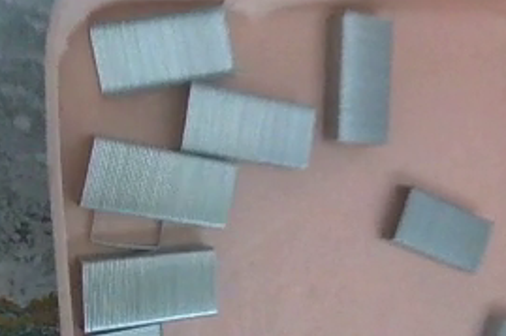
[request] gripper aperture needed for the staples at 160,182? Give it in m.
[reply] 0.012 meters.
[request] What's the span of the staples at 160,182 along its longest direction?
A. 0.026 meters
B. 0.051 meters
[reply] A
